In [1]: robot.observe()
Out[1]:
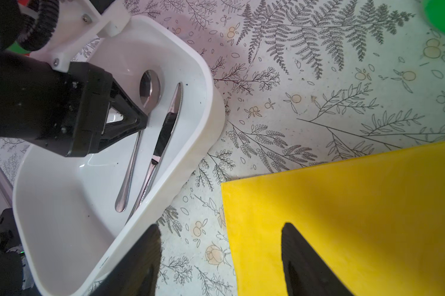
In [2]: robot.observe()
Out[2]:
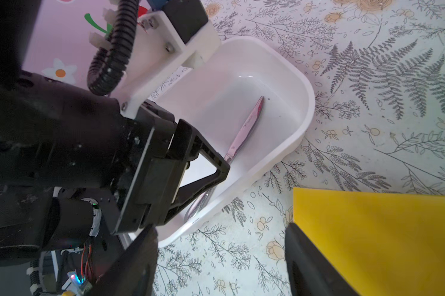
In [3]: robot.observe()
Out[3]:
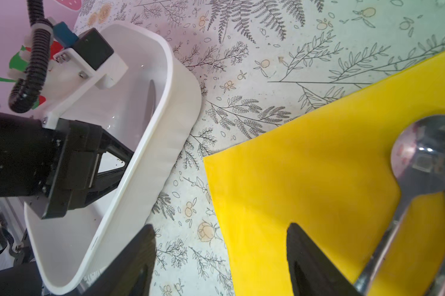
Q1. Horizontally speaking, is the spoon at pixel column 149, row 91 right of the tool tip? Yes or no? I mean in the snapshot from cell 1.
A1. no

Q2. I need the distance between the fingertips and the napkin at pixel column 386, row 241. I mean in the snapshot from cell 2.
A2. about 7.1 in

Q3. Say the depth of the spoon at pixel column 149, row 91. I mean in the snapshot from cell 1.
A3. about 9.8 in

